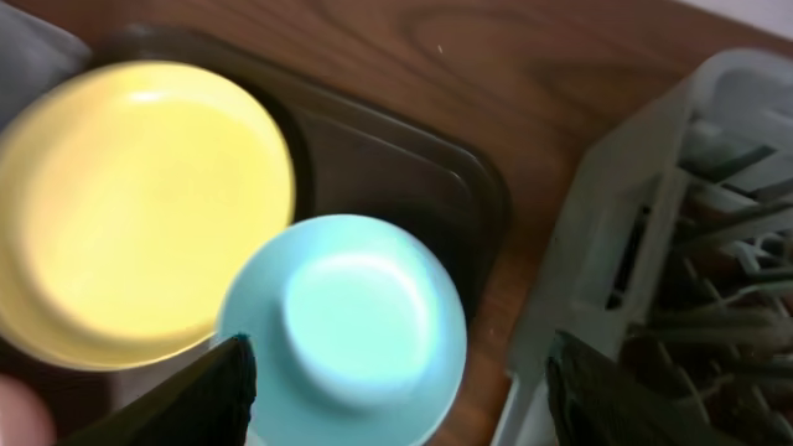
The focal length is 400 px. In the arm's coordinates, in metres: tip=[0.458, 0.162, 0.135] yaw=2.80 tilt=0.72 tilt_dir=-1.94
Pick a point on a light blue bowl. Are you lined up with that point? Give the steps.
Light blue bowl: pixel (353, 315)
Going straight down, the gripper lands at: (388, 354)
Gap right in the picture ≈ -0.019 m
Gap up in the picture ≈ 0.021 m
Picture right, in the arm's axes = (cos(yaw), sin(yaw)) = (cos(2.80), sin(2.80)) = (-0.942, 0.335)
Picture up, in the arm's axes = (-sin(yaw), cos(yaw)) = (-0.335, -0.942)
Move = gap right · picture right + gap up · picture up = -0.019 · (-0.942, 0.335) + 0.021 · (-0.335, -0.942) = (0.011, -0.026) m
New position = tip + move = (0.458, 0.162) + (0.011, -0.026) = (0.469, 0.136) m
Length of the move = √(0.011² + (-0.026)²) = 0.028 m
Lined up (within 0.02 m)? 0.028 ≥ 0.02, so no
